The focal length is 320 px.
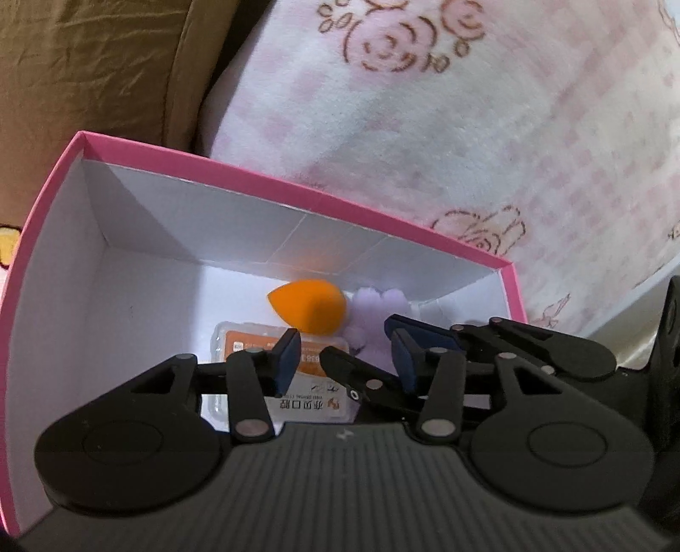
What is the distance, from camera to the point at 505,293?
8.64 inches

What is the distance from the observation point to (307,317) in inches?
7.99

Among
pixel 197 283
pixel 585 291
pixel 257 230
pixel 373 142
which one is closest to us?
pixel 373 142

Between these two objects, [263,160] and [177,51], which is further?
[263,160]

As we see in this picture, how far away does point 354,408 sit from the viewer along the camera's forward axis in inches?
7.58

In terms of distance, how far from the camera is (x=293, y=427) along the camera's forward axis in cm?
6.0

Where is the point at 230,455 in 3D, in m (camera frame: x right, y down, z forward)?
(-0.022, 0.038, 0.051)

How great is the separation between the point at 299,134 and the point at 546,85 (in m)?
0.133

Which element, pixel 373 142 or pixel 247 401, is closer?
pixel 247 401

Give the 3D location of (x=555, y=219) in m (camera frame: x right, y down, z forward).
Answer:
(0.171, -0.035, 0.213)

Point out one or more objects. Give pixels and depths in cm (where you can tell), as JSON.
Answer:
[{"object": "white box floor", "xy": [162, 297], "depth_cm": 18.4}, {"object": "orange sponge", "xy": [308, 309], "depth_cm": 20.5}, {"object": "pink box", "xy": [51, 187]}, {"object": "clear packet", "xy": [255, 340]}]

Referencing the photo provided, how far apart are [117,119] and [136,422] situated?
0.413ft

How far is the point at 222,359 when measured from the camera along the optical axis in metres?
0.162

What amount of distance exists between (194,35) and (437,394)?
0.537 ft

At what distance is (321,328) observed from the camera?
20.5 centimetres

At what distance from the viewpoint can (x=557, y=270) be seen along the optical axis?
0.876 feet

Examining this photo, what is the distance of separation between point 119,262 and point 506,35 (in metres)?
0.256

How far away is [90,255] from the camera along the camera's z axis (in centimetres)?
14.5
